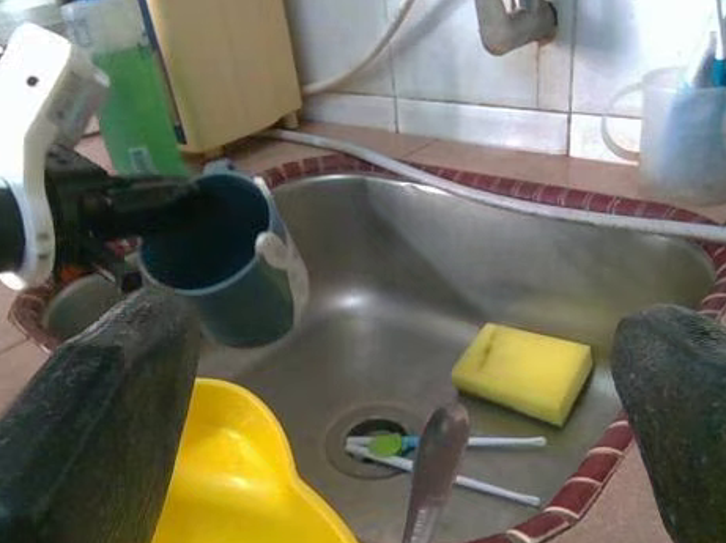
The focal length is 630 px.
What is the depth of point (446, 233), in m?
0.556
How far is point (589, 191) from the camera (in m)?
0.473
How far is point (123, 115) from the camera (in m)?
0.521
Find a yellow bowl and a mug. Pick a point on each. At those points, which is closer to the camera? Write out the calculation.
Yellow bowl: at (241, 515), depth ≈ 17.4 cm
Mug: at (254, 287), depth ≈ 34.3 cm
Depths: 17.4 < 34.3
Closer to the camera: yellow bowl
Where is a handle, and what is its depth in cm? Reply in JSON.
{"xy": [614, 147], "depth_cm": 50.3}
